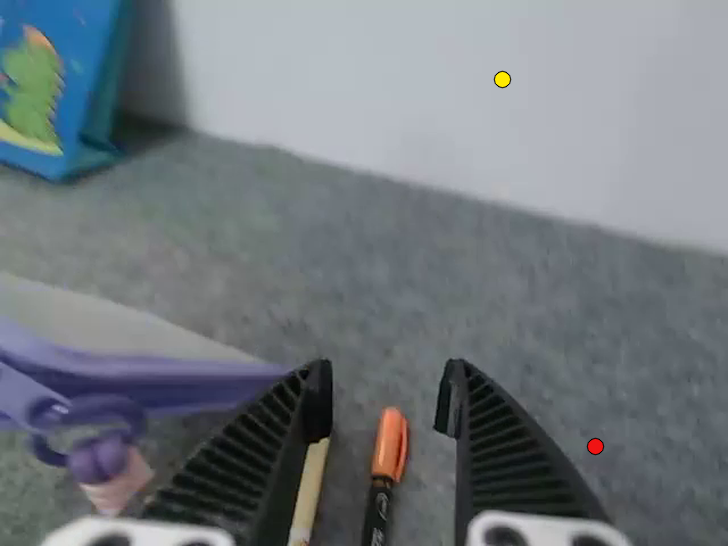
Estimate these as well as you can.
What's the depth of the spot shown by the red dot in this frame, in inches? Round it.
Approx. 11 inches.
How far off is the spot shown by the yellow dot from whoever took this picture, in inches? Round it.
Approx. 16 inches.
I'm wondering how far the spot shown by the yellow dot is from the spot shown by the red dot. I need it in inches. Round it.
Approx. 11 inches.
